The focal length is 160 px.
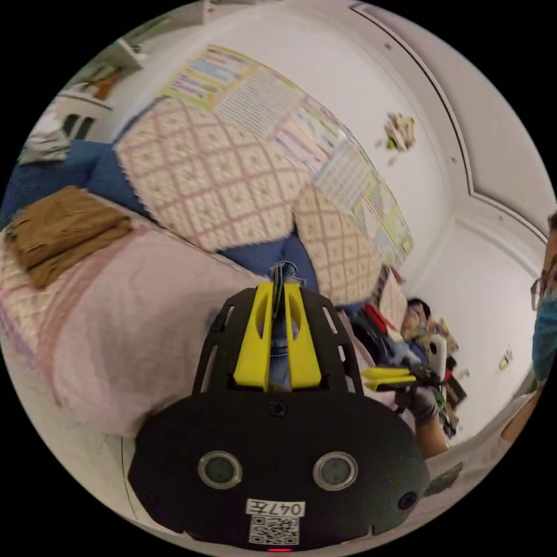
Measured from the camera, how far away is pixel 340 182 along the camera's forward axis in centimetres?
167.8

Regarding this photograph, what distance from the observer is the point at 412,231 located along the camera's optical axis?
2.449m

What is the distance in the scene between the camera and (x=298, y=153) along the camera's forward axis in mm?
1393

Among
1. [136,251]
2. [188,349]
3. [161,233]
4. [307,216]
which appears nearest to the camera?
[188,349]

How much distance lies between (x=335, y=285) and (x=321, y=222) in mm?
569

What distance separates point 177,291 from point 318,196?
1280 mm

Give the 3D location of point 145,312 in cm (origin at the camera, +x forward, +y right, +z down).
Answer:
(37.8, -39.5, 8.6)

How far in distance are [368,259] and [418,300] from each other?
2.478 m

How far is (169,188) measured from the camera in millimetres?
703

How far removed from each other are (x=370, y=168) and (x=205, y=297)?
2404 mm

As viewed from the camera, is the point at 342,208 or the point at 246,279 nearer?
the point at 246,279

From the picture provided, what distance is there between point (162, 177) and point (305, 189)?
104.7 cm

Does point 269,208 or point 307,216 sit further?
point 307,216

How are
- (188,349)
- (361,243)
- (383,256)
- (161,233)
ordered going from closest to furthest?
1. (188,349)
2. (161,233)
3. (361,243)
4. (383,256)

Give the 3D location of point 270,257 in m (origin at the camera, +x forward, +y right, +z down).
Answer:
(1.183, -0.070, -0.188)

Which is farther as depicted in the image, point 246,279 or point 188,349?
point 246,279

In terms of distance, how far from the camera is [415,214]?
2264mm

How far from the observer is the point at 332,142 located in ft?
4.537

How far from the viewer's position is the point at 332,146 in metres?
1.412

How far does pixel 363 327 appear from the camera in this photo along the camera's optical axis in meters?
1.302

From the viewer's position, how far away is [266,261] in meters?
1.174

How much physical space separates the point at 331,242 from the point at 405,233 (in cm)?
225.2

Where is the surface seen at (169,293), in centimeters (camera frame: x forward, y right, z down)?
(50.3, -39.5, 3.8)
